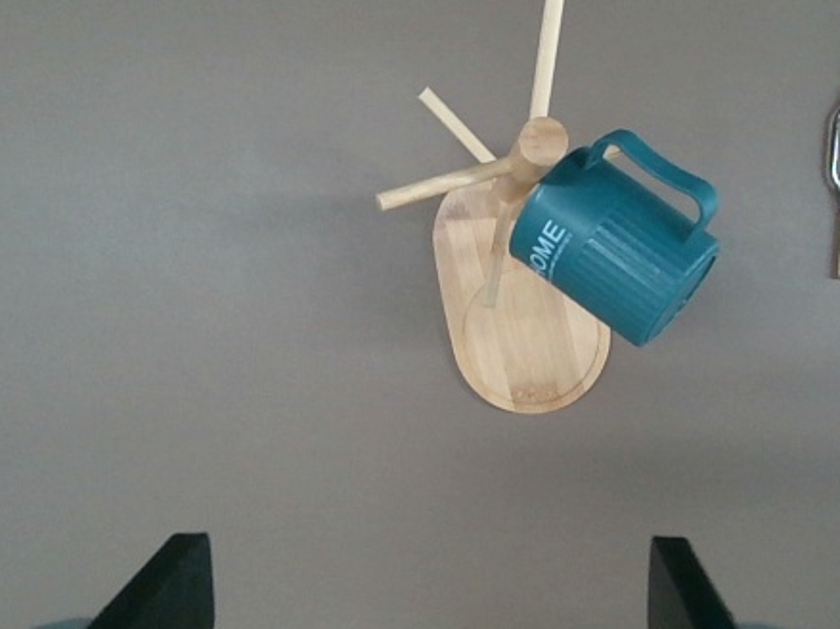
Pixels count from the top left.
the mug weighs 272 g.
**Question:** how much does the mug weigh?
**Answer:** 272 g

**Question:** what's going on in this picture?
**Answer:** a gripper's camera looks down at a wooden rack with pegs, with a teal mug hanging upside down from it.

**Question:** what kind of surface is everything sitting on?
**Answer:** it's a plain grey surface.

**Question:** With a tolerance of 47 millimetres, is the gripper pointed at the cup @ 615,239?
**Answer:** No

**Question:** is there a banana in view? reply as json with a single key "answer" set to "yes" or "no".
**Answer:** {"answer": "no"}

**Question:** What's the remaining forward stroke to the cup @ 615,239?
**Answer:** I'd say 246 millimetres.

